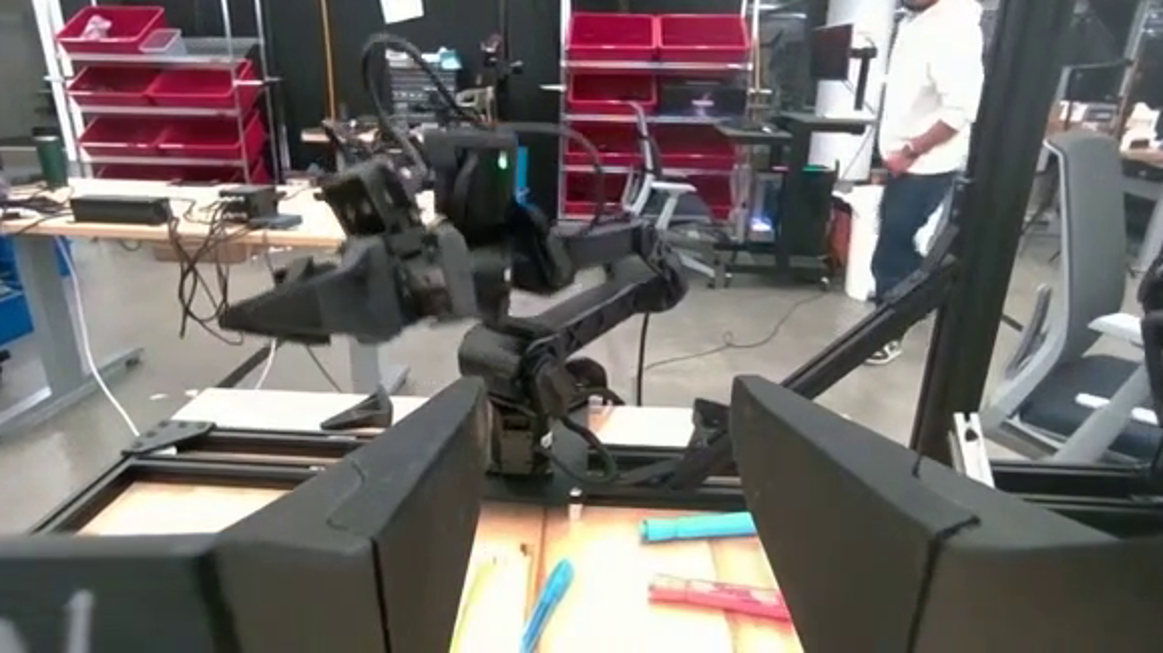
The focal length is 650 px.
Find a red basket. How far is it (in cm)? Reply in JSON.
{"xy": [137, 19], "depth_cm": 368.7}
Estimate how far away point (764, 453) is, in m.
0.093
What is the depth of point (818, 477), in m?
0.079
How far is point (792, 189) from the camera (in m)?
3.865
